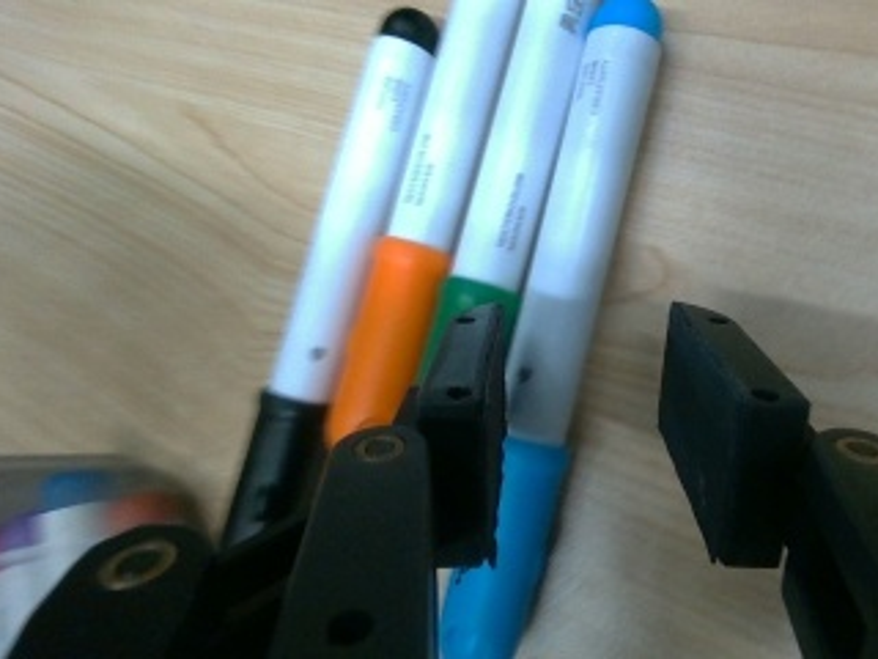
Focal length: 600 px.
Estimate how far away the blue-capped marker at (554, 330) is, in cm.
11.8
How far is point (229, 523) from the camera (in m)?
0.127
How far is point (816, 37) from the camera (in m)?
0.116
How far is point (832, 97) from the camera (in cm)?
11.4
